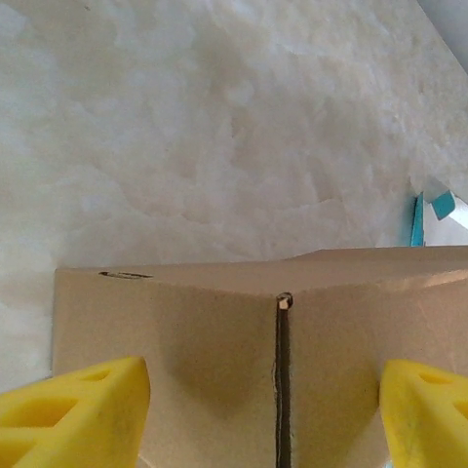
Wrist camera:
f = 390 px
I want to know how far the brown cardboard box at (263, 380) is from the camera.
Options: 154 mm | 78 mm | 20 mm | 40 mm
78 mm
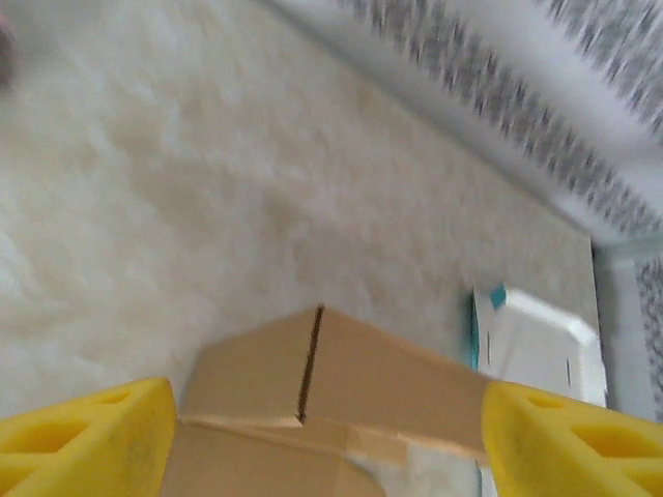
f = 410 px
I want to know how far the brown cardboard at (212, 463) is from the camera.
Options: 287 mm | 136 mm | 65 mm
287 mm
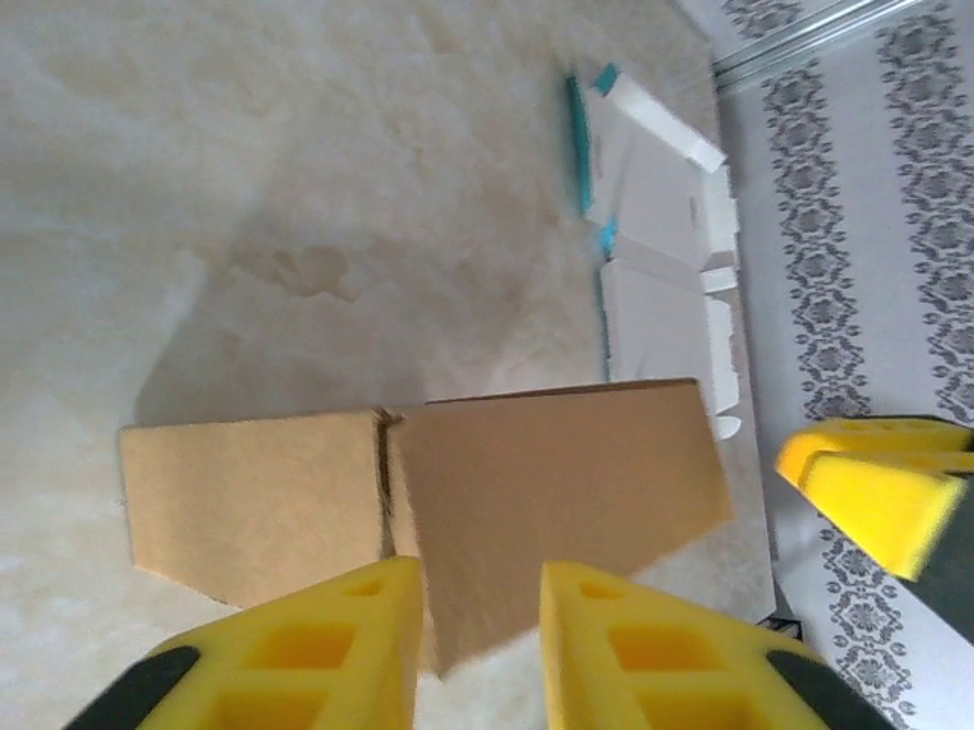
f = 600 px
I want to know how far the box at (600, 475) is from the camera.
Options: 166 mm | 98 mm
166 mm
